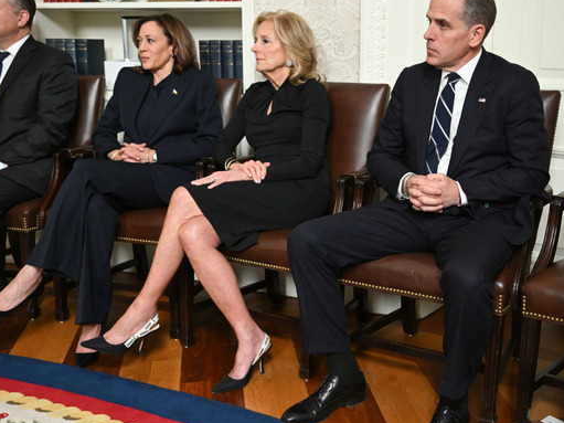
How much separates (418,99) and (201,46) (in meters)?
1.48

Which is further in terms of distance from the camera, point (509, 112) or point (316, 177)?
point (316, 177)

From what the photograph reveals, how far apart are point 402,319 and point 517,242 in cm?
89

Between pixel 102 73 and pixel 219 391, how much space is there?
2056 millimetres

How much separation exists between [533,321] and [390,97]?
1096 millimetres

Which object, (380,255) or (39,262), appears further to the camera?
(39,262)

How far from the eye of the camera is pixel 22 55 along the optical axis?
3.43m

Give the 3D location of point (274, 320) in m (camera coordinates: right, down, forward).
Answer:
(-0.03, 0.42, 2.81)

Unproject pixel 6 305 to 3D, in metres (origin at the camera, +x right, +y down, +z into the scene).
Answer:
(-1.08, 0.37, 2.92)

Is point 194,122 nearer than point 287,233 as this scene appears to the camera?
No

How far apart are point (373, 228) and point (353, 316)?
3.12 ft

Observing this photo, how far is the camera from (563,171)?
2.90 m

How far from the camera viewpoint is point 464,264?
2.07 m

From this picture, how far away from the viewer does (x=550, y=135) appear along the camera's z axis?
100.0 inches

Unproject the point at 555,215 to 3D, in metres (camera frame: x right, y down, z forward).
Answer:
(0.86, 0.01, 2.23)

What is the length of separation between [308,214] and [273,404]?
743 mm

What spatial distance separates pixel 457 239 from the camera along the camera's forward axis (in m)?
2.23

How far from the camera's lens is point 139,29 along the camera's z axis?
3220 millimetres

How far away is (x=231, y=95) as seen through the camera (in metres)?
3.25

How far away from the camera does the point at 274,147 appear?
2.93 metres

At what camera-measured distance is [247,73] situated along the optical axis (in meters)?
3.43
